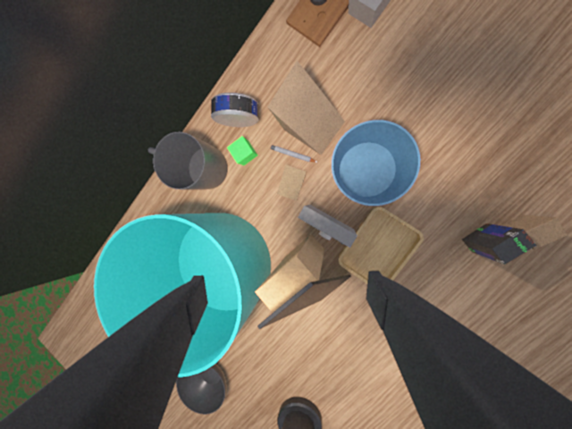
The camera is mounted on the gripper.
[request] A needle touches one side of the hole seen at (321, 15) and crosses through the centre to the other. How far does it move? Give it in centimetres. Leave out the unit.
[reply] 1.5
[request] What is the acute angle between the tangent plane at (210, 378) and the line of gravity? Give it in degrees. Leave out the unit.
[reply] 89
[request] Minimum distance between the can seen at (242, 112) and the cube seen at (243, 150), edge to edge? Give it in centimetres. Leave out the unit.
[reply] 2.5
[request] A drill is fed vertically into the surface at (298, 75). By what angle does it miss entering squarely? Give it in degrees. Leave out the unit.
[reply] 55
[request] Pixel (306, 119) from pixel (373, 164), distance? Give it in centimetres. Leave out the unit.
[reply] 14.7
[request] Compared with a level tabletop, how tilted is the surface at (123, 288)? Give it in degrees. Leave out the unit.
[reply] 88
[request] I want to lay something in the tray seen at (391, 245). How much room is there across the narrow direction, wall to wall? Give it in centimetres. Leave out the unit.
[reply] 8.9
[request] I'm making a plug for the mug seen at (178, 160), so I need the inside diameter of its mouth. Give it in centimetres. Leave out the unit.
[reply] 9.3
